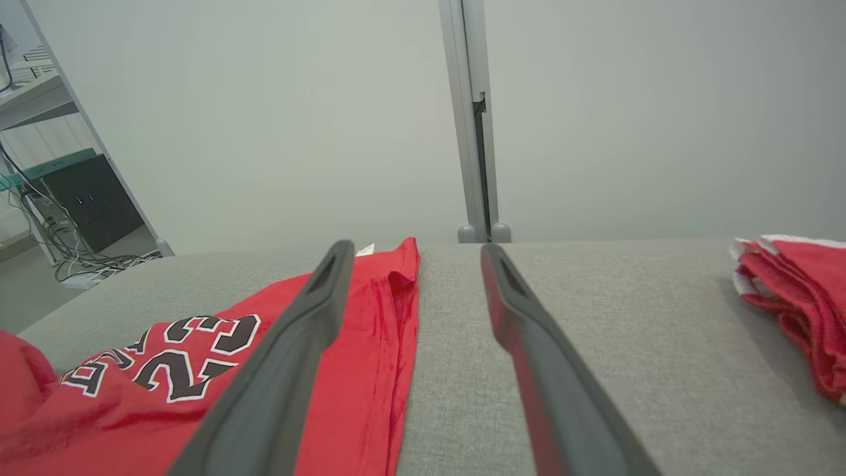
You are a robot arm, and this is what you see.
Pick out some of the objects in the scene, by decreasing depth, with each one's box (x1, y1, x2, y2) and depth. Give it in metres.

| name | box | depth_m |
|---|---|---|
| white power strip | [62, 272, 105, 290] | 1.390 |
| folded red cloth | [0, 239, 420, 475] | 0.211 |

